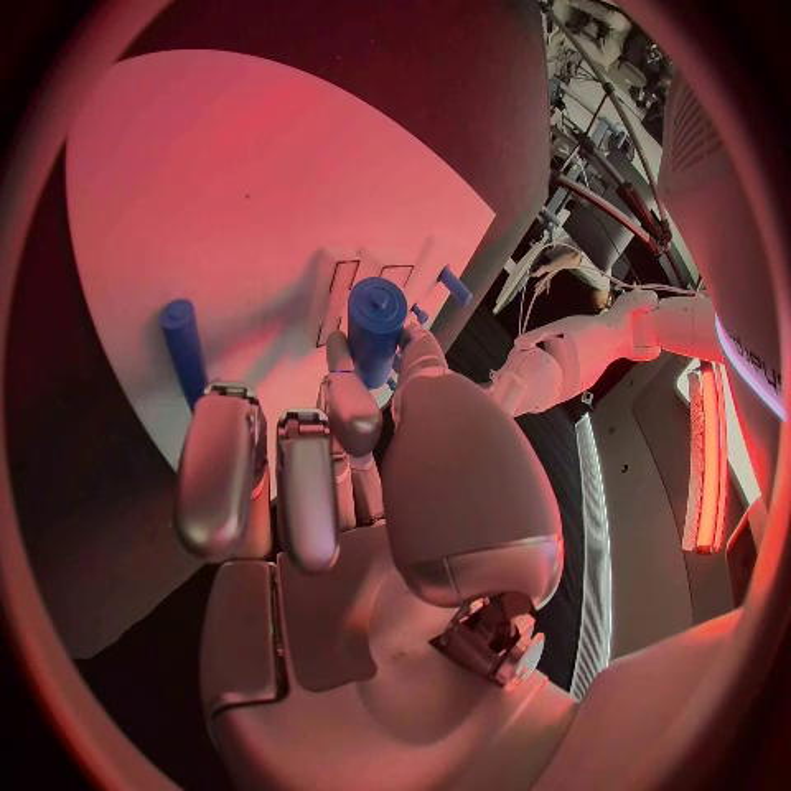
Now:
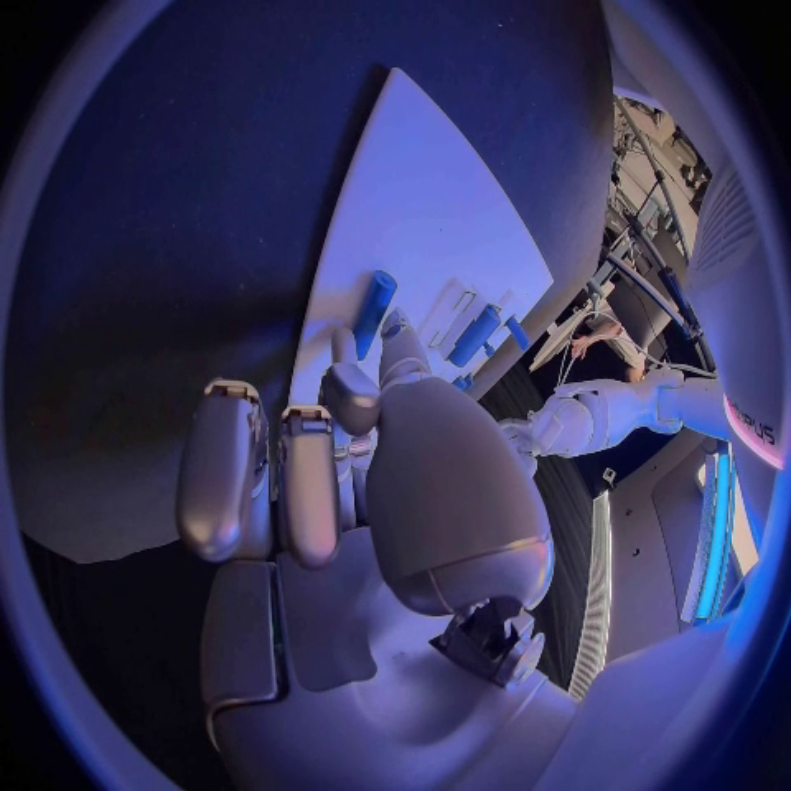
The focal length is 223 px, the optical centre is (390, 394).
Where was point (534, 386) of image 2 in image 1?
[502, 328]
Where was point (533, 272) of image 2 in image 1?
[461, 208]
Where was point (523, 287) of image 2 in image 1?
[452, 229]
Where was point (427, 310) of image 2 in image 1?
[297, 305]
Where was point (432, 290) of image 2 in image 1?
[289, 279]
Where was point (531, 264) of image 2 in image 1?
[455, 198]
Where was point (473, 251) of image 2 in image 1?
[336, 201]
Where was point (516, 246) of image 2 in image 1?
[419, 176]
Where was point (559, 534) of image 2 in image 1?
[546, 467]
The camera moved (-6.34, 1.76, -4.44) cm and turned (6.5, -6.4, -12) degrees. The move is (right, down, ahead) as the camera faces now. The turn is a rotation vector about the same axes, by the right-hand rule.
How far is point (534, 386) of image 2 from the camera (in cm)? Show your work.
Match in image 1: (502, 328)
Lens distortion: too large to triangulate
Depth by eye ≈ 216.4 cm
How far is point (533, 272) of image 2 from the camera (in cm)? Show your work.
Match in image 1: (461, 208)
Lens distortion: too large to triangulate
Depth by eye ≈ 23.4 cm
